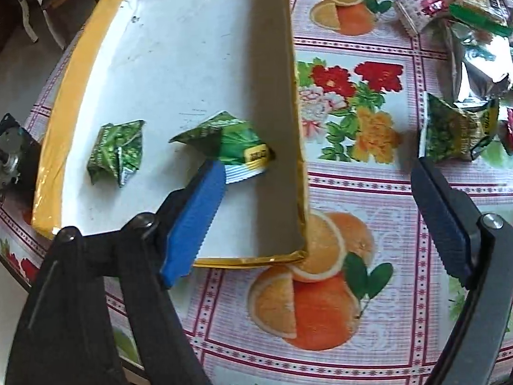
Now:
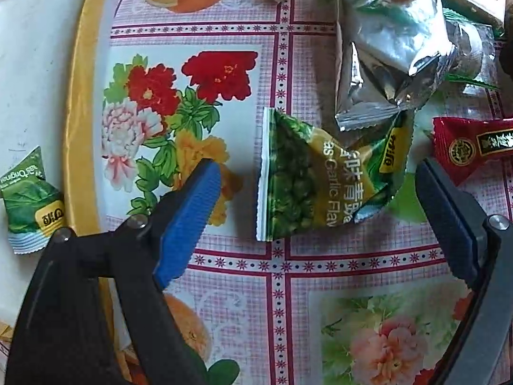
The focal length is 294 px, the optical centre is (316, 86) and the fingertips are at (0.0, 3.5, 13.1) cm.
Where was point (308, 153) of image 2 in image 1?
[450, 113]
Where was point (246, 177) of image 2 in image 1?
[405, 135]
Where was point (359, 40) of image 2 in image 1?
[466, 61]
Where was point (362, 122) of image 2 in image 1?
[469, 106]
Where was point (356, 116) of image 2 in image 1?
[466, 103]
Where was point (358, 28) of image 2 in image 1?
[465, 55]
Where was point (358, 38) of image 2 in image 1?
[465, 61]
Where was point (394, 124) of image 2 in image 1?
[489, 105]
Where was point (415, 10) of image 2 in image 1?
[493, 46]
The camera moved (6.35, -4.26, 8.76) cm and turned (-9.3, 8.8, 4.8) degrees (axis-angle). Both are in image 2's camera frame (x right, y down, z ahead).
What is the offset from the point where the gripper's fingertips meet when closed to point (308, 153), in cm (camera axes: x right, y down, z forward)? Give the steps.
In image 1: (450, 113)
Lens distortion: large, but it mostly cancels out here
With the camera's turn undone = (450, 113) rotated by (9.3, -8.8, -4.8) degrees = (398, 56)
Disparity in y = 56 − 153 = -97 px
Pixels from centre = 56 − 86 = -30 px
Depth = (focal length × move down − pixels from centre × move ahead) / disparity = (294 × (-4.26) − (-30) × 8.76) / (-97) = (-1252.44 − (-262.8)) / (-97) = -989.64 / (-97) = 10.2 cm
Right of the camera = (x − centre x) × depth / focal length = (308 − 316) × 10.2 / 294 = -0.3 cm
Down from the camera = (y − centre y) × depth / focal length = (153 − 86) × 10.2 / 294 = 2.3 cm
From the fingertips = (right, down, depth) − fingertips = (-0.3, 2.3, 10.2) − (0.0, 3.5, 13.1) = (-0.3, -1.2, -2.9) cm
Between the fingers? no
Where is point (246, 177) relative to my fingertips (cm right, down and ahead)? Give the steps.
In image 1: (405, 135)
Lens distortion: too large to triangulate
Depth by eye ≈ 12.3 cm
Right of the camera ≈ -3.1 cm
Down from the camera ≈ 4.0 cm
From the fingertips = (right, down, depth) − fingertips = (-3.1, 4.0, 12.3) − (0.0, 3.5, 13.1) = (-3.1, 0.5, -0.8) cm
Between the fingers? maybe
